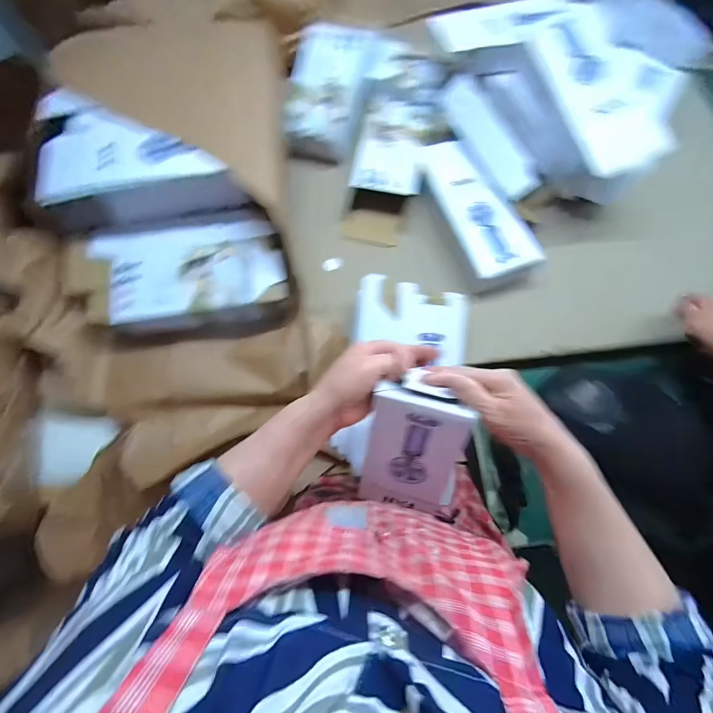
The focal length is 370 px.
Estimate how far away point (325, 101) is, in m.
0.610
